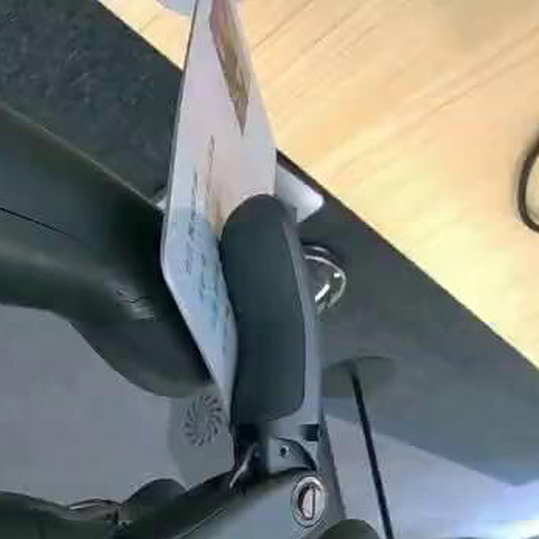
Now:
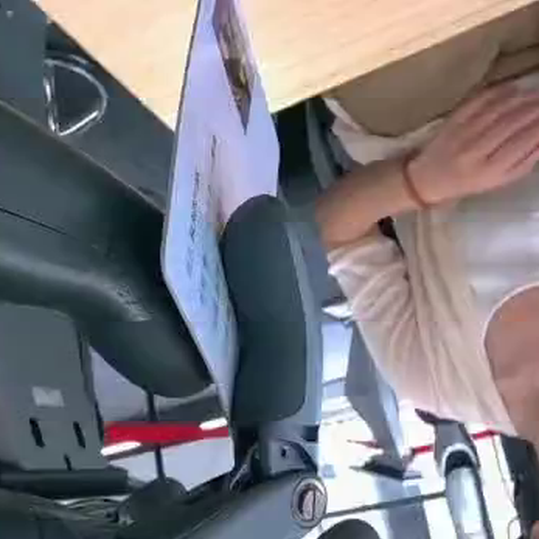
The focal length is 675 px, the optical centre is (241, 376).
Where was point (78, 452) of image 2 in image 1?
out of view
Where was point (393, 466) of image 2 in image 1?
out of view
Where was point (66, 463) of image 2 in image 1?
out of view
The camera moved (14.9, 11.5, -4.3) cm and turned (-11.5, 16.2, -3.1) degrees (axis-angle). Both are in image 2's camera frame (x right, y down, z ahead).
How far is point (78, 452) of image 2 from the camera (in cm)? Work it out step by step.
Match in image 1: out of view, so can't triangulate
Depth ~ 111.1 cm
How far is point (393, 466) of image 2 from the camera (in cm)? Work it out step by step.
Match in image 1: out of view, so can't triangulate
Depth ~ 364.0 cm
